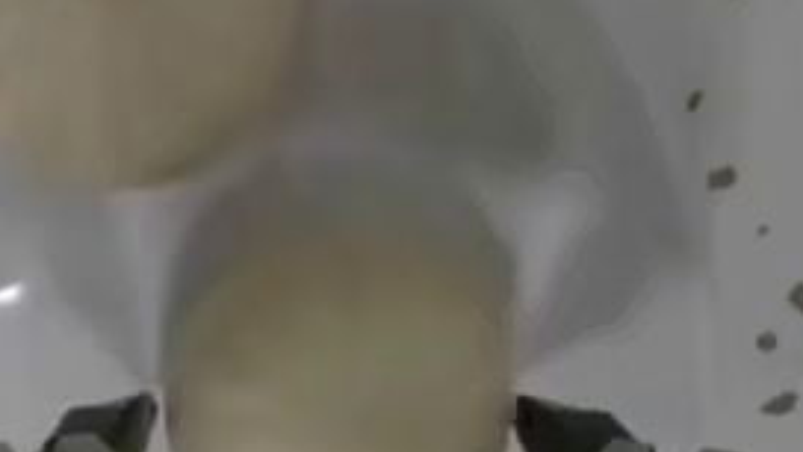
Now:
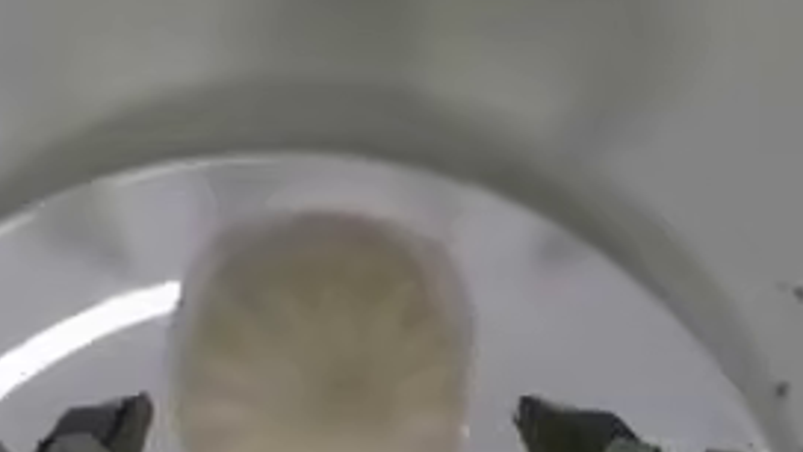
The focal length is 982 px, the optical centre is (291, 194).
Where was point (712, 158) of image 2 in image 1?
out of view
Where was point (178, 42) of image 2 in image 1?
out of view
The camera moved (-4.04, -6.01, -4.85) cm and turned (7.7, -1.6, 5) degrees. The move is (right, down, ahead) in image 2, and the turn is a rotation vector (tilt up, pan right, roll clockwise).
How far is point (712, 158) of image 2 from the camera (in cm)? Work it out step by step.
Same point in image 1: out of view, so can't triangulate
Estimated depth ≈ 30.5 cm
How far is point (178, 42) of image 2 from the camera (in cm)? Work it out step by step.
Same point in image 1: out of view, so can't triangulate
Estimated depth ≈ 29.1 cm
